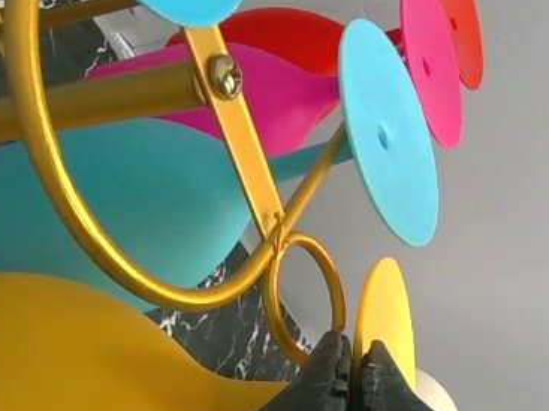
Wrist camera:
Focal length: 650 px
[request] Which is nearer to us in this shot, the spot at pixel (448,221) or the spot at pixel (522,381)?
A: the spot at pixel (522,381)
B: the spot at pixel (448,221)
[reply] B
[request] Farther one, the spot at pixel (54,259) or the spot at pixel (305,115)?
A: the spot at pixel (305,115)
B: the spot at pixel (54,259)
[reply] A
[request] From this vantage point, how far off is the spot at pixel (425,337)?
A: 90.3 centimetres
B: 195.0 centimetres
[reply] A
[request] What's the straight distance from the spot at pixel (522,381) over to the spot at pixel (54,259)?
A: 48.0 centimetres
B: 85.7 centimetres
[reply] B
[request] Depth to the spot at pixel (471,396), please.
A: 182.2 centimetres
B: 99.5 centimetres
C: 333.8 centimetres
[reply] B
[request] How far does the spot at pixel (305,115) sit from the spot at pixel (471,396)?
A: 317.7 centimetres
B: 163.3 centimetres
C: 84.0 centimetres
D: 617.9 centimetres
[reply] C
